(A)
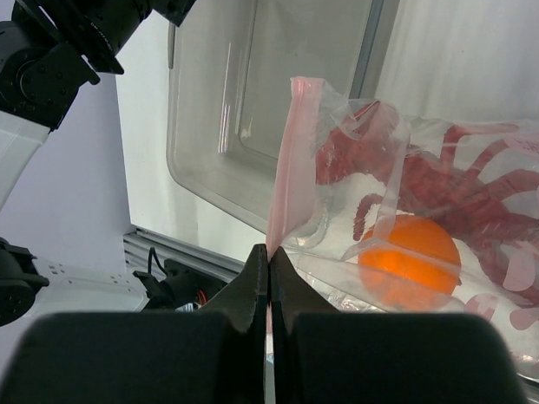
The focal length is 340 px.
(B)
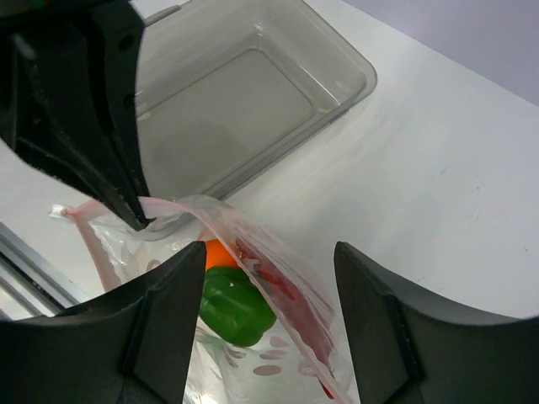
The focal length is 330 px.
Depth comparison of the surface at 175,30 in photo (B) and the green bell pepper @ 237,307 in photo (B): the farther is the surface at 175,30 in photo (B).
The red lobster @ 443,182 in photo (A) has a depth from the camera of 29.4 centimetres.
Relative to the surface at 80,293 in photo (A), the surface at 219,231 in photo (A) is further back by 16.0 centimetres.
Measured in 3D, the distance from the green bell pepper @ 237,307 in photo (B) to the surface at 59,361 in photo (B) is 30.1 centimetres.
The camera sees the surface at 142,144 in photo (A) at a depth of 75.4 centimetres.
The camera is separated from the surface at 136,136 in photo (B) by 17.5 centimetres.
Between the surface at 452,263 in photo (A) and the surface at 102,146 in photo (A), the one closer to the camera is the surface at 452,263 in photo (A).
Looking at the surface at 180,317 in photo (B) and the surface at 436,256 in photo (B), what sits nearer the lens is the surface at 180,317 in photo (B).
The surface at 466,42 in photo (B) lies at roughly 58.2 centimetres from the camera.
